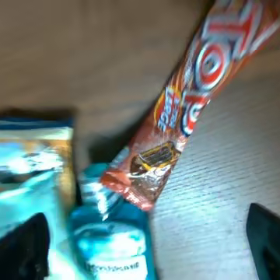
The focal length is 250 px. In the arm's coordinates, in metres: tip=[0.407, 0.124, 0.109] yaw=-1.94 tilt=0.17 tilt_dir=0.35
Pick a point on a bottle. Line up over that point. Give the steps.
Bottle: at (113, 245)
Spot straight below the gripper: (156, 145)
Error right in the image ≈ -0.032 m
Error up in the image ≈ -0.085 m
Image right, in the arm's axes = (cos(yaw), sin(yaw)) = (cos(-1.94), sin(-1.94)) = (-0.361, -0.933)
Image up, in the arm's axes = (-sin(yaw), cos(yaw)) = (0.933, -0.361)
Move = error right · image right + error up · image up = -0.032 · (-0.361, -0.933) + (-0.085) · (0.933, -0.361) = (-0.068, 0.061) m
Goal = tip + move = (0.407, 0.124) + (-0.068, 0.061) = (0.339, 0.185) m
Length of the move = √((-0.068)² + 0.061²) = 0.091 m
Lined up before moving (within 0.02 m)? 0.091 ≥ 0.02, so no
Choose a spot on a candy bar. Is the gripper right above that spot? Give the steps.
Candy bar: at (199, 93)
Spot straight below the gripper: (156, 145)
Error right in the image ≈ 0.029 m
Error up in the image ≈ 0.040 m
Image right, in the arm's axes = (cos(yaw), sin(yaw)) = (cos(-1.94), sin(-1.94)) = (-0.361, -0.933)
Image up, in the arm's axes = (-sin(yaw), cos(yaw)) = (0.933, -0.361)
Move = error right · image right + error up · image up = 0.029 · (-0.361, -0.933) + 0.040 · (0.933, -0.361) = (0.027, -0.041) m
Goal = tip + move = (0.407, 0.124) + (0.027, -0.041) = (0.434, 0.083) m
Length of the move = √(0.027² + (-0.041)²) = 0.049 m
Lined up (within 0.02 m)? 0.049 ≥ 0.02, so no
